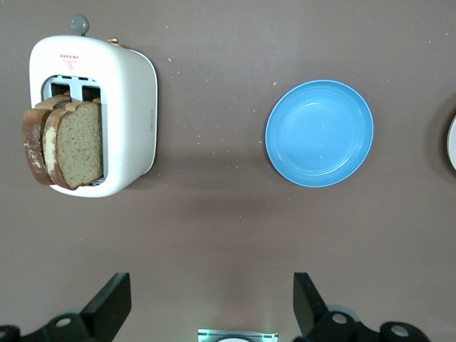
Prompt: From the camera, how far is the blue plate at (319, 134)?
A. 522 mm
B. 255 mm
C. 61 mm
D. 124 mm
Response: A

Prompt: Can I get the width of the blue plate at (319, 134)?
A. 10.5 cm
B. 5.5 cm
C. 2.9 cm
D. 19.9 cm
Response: D

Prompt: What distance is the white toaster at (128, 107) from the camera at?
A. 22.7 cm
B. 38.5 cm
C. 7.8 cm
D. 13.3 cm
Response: B

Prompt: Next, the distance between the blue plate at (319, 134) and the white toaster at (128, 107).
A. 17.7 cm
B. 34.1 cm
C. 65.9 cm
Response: B

